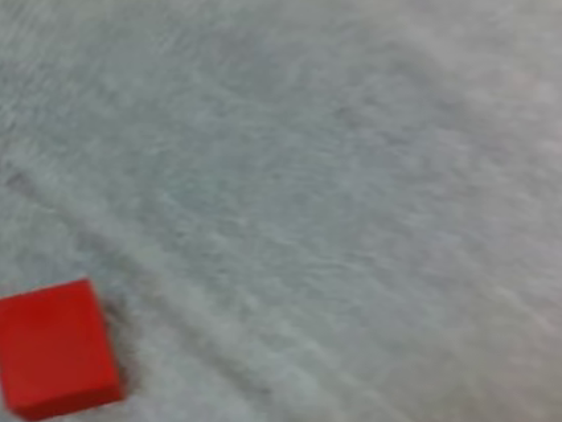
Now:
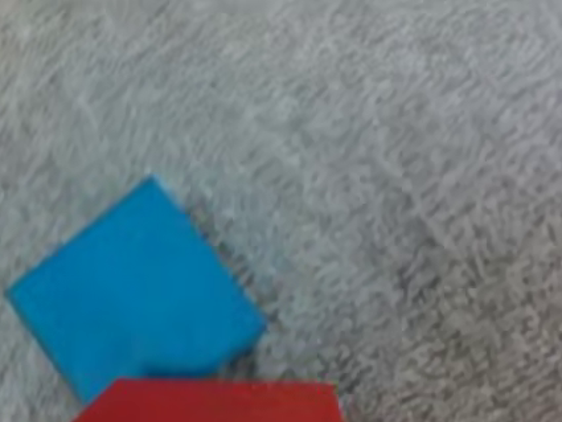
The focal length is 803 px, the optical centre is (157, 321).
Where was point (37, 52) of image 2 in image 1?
out of view
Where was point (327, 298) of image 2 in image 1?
out of view
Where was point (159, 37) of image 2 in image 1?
out of view
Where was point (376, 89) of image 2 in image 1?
out of view
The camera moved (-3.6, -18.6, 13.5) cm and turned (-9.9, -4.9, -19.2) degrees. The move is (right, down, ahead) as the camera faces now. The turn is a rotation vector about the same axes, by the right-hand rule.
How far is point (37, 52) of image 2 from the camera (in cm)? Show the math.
In image 1: out of view, so can't triangulate
Depth by eye ~ 21.3 cm
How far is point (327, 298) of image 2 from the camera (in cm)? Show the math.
In image 1: out of view, so can't triangulate
Depth by eye ~ 20.2 cm
